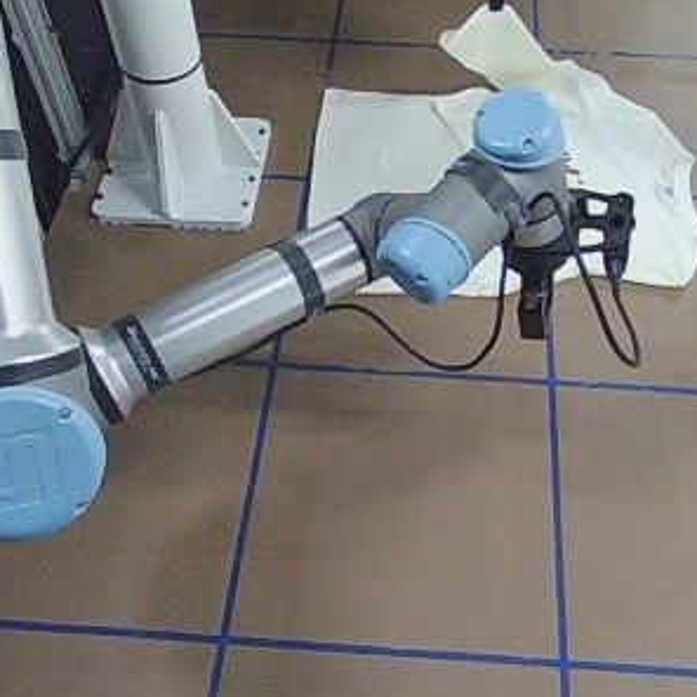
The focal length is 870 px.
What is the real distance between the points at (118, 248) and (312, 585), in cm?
66.0
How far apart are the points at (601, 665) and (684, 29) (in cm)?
132.1
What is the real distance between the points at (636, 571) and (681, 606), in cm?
6.5
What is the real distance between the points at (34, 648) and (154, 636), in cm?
13.7
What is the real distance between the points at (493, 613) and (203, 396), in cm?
49.7
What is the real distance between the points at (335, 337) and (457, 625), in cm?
46.2
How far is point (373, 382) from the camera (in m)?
1.23
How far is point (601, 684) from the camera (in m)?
0.99
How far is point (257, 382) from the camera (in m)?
1.23
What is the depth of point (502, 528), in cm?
110.4
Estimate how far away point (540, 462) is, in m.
1.16
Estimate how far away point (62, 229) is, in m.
1.40
